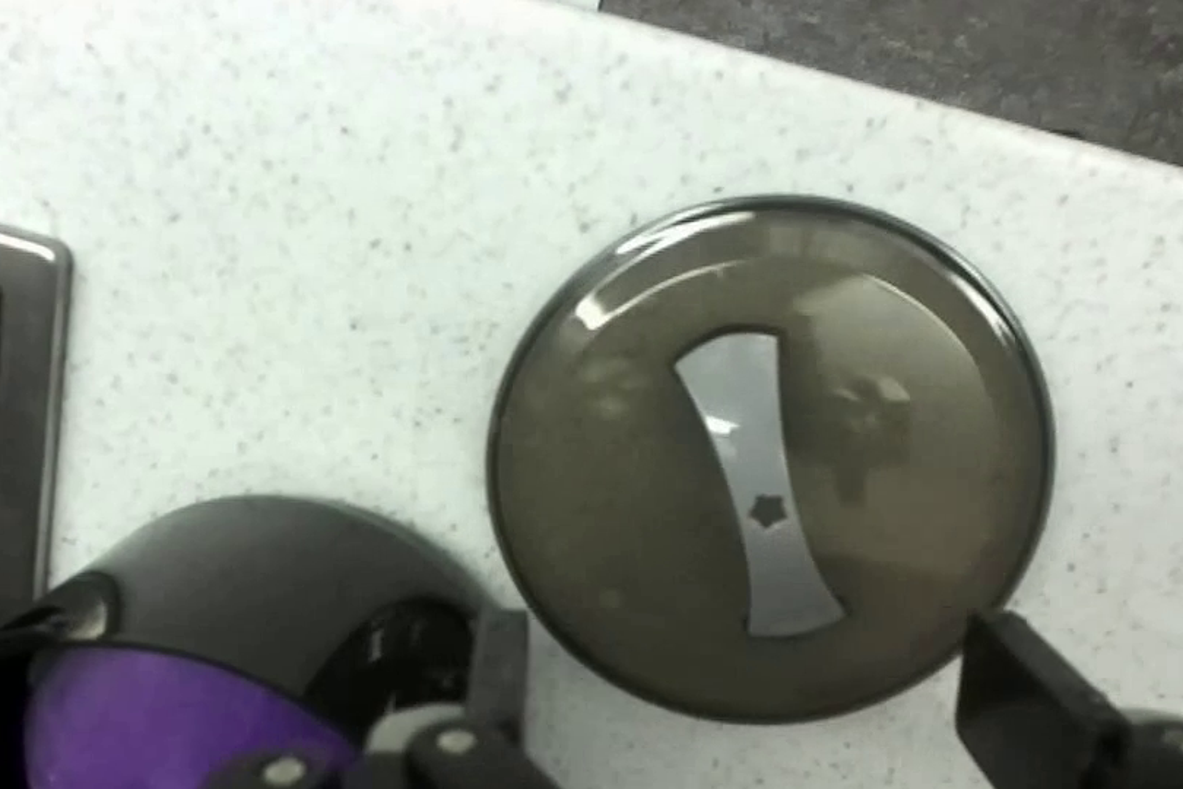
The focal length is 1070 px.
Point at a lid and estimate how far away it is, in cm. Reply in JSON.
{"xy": [773, 440], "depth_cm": 20.4}
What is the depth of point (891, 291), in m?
0.200
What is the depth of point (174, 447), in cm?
23.6
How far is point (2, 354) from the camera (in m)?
0.226
